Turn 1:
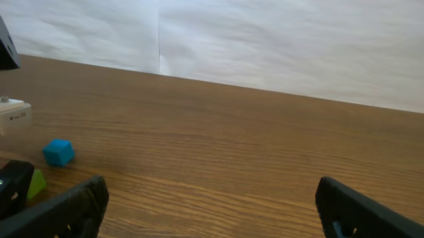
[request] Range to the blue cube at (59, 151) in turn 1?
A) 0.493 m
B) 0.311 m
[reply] B)
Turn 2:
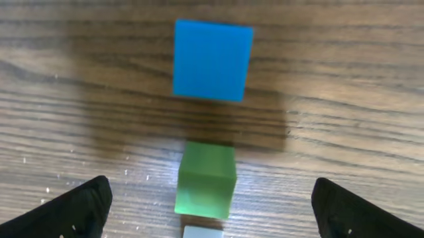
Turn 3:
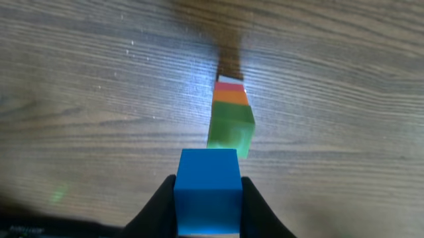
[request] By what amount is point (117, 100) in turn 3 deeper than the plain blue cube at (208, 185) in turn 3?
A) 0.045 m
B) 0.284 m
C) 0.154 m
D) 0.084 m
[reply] C)
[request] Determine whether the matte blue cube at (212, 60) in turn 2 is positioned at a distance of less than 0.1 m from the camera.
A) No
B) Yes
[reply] B)
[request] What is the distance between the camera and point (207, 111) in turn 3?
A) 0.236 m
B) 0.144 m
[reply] A)
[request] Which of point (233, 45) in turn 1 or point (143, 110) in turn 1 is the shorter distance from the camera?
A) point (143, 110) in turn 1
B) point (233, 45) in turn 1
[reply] A)
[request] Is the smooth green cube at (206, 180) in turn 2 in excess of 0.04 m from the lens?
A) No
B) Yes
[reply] B)
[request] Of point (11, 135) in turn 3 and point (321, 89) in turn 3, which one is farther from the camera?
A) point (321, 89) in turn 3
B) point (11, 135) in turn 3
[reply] B)
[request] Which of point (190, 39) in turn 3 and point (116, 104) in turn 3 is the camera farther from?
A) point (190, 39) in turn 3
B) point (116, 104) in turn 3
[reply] B)
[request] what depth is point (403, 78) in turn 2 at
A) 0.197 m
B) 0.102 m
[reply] B)
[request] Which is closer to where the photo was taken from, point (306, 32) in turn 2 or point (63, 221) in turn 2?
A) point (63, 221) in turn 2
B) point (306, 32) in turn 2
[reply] A)
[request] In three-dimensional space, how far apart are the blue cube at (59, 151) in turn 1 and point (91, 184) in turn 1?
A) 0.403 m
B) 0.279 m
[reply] B)
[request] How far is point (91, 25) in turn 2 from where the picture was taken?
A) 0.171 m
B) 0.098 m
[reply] B)
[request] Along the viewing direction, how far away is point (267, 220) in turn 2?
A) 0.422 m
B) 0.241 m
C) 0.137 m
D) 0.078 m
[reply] C)
